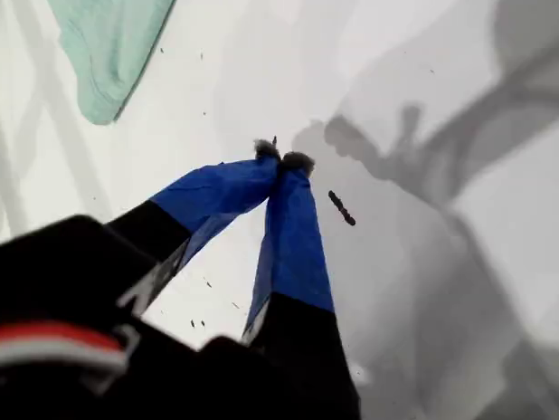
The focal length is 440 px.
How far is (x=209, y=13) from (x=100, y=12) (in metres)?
0.116

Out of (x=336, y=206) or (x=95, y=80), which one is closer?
(x=336, y=206)

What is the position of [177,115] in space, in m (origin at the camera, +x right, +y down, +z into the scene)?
(-0.063, -0.058, 0.273)

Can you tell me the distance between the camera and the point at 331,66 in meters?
0.192

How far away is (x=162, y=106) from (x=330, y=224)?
0.476 feet

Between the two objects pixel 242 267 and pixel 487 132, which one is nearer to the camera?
pixel 487 132

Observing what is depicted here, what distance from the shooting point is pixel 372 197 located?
18.7 centimetres

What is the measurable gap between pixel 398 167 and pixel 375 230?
0.029 meters

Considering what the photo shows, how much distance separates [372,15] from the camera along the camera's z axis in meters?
0.177

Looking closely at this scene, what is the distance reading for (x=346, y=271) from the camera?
0.658 feet

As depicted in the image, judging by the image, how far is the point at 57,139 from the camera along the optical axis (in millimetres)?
421

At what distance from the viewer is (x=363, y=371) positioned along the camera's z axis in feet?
0.665

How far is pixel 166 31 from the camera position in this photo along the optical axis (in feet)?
0.883

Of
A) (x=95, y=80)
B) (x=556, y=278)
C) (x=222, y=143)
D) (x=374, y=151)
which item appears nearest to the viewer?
(x=556, y=278)

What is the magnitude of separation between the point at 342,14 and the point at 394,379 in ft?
0.511

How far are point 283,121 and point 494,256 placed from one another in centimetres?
10.9

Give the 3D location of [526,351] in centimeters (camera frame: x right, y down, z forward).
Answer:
(8.5, 4.9, 15.5)

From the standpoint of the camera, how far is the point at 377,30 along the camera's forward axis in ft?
0.578

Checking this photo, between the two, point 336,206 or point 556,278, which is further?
point 336,206

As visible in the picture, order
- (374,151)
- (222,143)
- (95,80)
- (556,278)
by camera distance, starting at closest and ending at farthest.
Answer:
(556,278) → (374,151) → (222,143) → (95,80)

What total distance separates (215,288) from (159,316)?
7.1cm

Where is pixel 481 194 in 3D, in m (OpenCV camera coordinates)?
(0.071, -0.006, 0.158)

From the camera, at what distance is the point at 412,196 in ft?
0.574
